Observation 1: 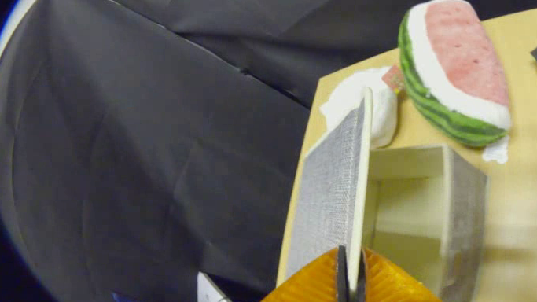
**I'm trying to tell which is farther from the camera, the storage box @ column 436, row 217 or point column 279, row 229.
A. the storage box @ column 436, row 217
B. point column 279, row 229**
B

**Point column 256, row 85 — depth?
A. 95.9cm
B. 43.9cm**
A

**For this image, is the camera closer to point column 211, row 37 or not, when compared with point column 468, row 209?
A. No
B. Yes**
A

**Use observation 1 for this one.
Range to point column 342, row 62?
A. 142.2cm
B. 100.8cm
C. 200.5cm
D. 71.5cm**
D

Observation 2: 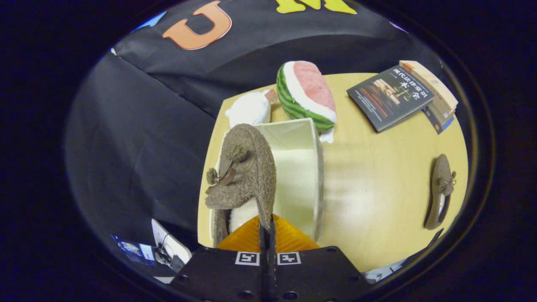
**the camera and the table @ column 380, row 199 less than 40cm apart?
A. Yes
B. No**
A

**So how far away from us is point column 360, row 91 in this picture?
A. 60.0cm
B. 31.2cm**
B

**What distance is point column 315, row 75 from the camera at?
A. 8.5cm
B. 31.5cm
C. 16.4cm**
B

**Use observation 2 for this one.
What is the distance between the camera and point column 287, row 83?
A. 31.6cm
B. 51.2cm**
A

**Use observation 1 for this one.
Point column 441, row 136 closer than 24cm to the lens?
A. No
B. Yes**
A

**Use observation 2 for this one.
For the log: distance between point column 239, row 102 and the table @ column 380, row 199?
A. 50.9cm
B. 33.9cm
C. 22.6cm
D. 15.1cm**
A

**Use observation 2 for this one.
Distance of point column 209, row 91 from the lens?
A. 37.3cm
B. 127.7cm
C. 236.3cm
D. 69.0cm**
D

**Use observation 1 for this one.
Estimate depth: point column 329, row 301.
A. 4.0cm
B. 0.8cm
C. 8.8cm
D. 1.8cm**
C

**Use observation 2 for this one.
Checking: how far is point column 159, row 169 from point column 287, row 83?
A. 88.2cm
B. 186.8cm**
A

